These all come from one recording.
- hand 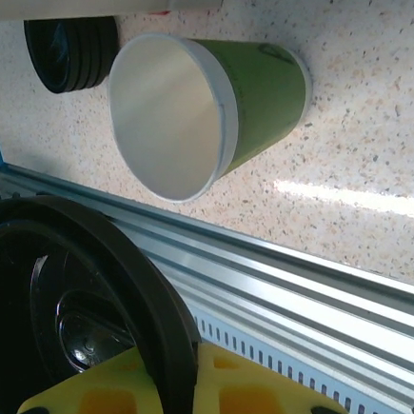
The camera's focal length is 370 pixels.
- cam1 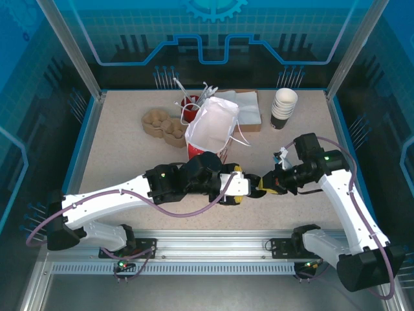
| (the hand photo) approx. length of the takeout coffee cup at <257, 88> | 115 mm |
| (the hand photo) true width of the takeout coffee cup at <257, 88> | 78 mm |
